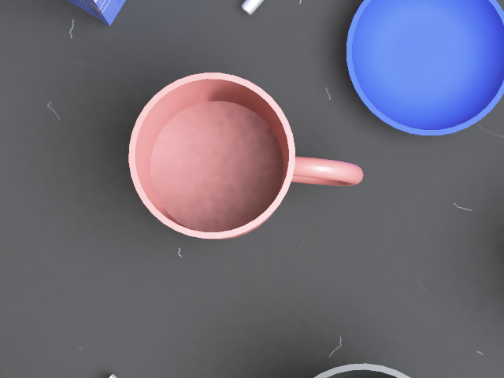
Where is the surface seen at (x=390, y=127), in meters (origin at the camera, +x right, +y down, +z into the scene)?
(0.077, -0.034, 0.721)

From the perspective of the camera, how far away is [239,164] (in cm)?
71.6

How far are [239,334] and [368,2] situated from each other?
195 mm

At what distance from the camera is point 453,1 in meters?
0.71

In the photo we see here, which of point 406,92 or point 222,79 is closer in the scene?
point 222,79

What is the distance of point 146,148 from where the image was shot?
67.6cm

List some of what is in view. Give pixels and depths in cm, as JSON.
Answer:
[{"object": "bowl", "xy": [428, 61], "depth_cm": 71.8}]

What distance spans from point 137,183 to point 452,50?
0.21m

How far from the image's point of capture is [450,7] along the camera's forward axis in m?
0.72

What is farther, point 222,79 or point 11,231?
point 11,231

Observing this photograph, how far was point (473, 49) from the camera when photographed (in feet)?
2.35

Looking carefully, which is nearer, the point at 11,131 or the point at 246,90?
the point at 246,90

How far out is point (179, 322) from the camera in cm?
71.6

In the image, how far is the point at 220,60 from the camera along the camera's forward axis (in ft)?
2.37

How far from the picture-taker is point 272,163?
2.349 feet

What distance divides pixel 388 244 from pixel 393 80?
0.09m

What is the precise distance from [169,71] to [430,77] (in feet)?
0.48

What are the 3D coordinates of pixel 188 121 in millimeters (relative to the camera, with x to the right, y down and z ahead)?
(-35, -37, 717)
